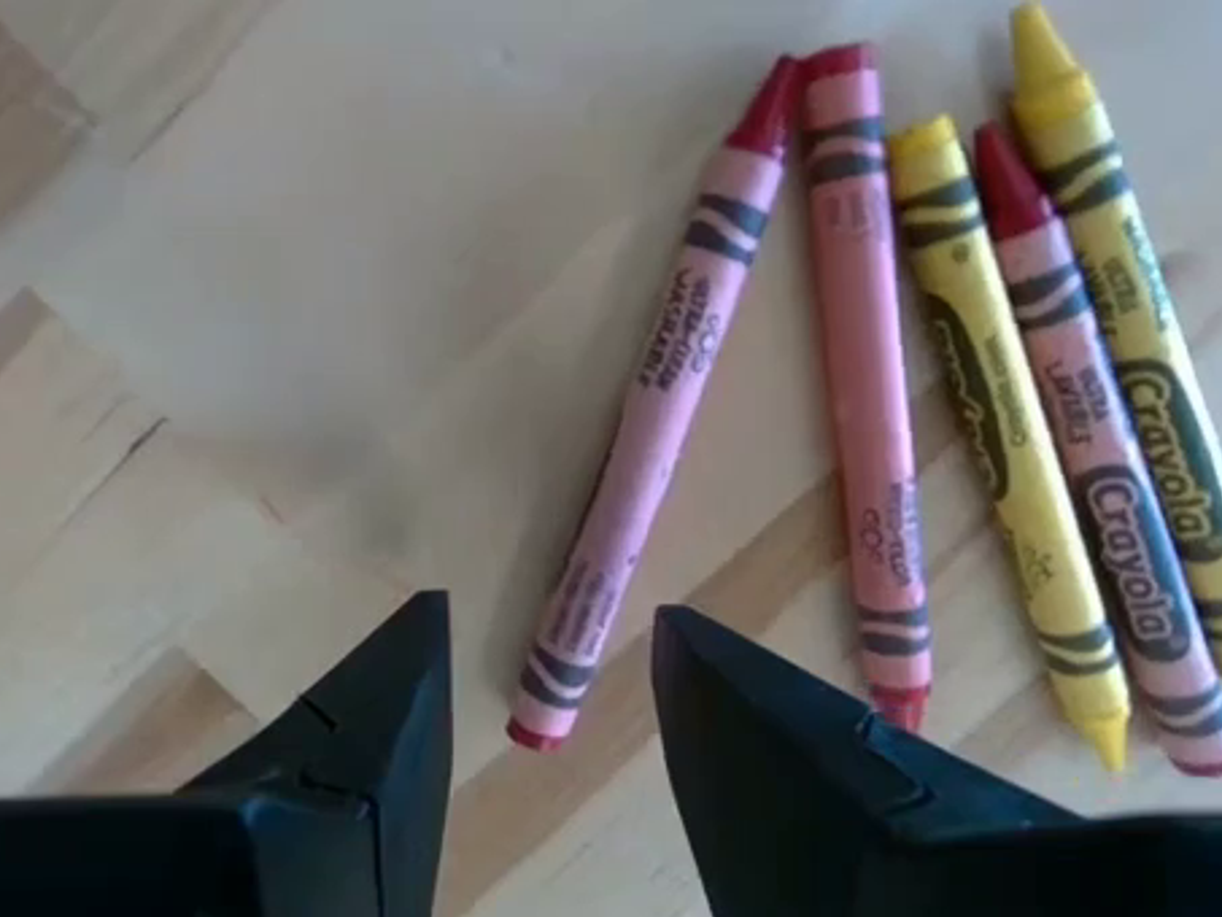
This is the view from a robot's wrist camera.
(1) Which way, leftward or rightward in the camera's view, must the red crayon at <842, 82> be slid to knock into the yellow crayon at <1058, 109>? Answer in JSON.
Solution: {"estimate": "rightward"}
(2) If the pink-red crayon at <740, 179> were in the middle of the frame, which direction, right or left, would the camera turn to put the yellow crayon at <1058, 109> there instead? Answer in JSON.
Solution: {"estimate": "right"}
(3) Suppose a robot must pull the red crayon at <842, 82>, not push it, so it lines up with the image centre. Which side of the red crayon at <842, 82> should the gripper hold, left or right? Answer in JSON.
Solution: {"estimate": "left"}
